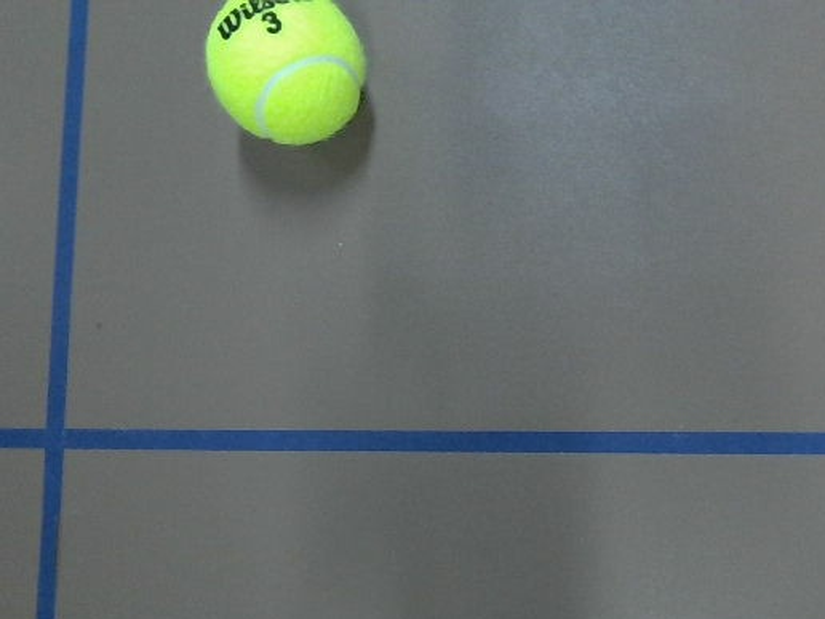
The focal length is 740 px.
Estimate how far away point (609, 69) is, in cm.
35.8
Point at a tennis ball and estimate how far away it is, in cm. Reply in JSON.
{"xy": [285, 59], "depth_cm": 30.9}
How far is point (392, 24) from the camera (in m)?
0.370
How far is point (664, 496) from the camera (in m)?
0.343
